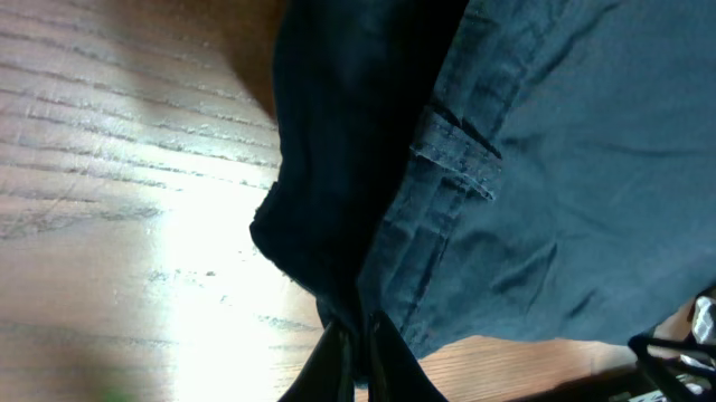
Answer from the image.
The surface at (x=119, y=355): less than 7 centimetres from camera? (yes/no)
no
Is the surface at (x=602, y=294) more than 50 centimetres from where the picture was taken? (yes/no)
no
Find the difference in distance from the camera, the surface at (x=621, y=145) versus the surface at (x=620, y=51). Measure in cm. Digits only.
3.8
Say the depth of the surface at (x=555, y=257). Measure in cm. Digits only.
23.9
